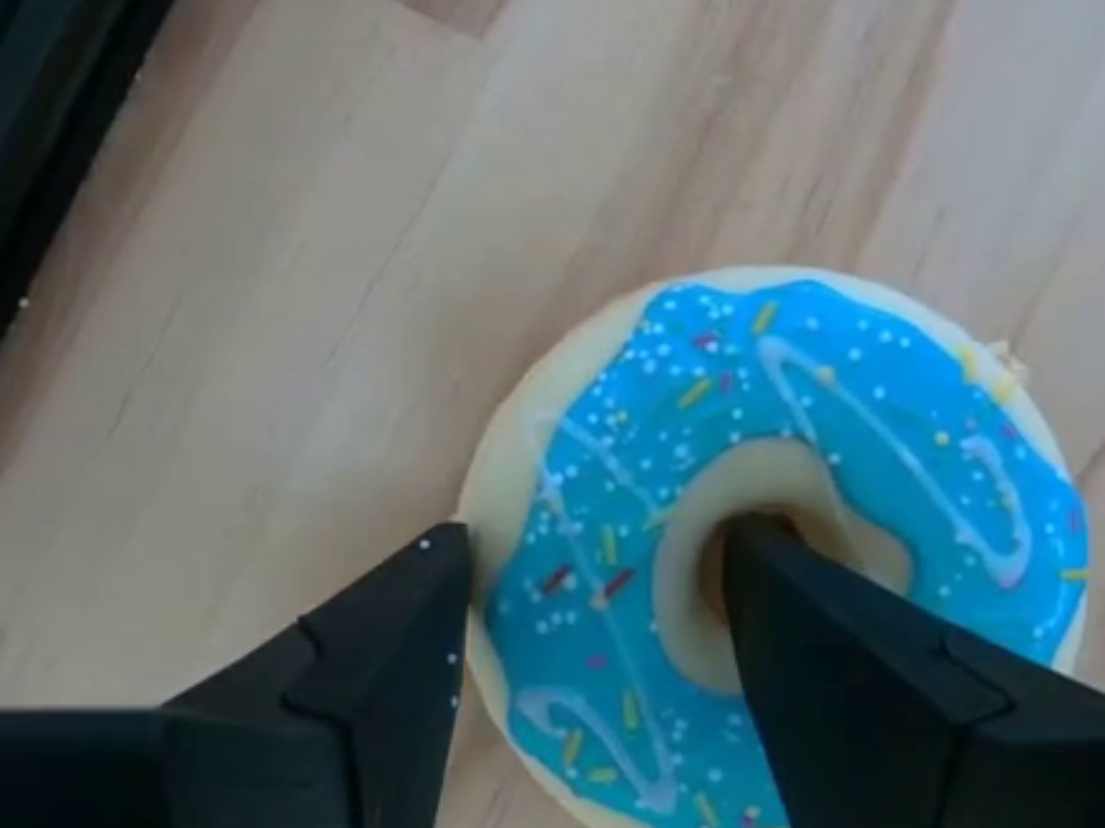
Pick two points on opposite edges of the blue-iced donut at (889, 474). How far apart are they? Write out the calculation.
True size: about 7.6 cm
Edge pixels: (502, 730), (1008, 361)
Apparent size = sqrt((1008 - 502)^2 + (730 - 361)^2) = 626 px
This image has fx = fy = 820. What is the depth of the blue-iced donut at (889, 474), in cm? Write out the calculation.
Depth = focal length * true size / apparent size = 820 * 7.6 / 626 = 10.0 cm
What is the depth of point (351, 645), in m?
0.071
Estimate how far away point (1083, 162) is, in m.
0.123
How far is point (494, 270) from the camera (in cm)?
12.5
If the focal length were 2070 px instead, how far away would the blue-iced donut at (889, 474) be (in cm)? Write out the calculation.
Depth = focal length * true size / apparent size = 2070 * 7.6 / 626 = 25.1 cm
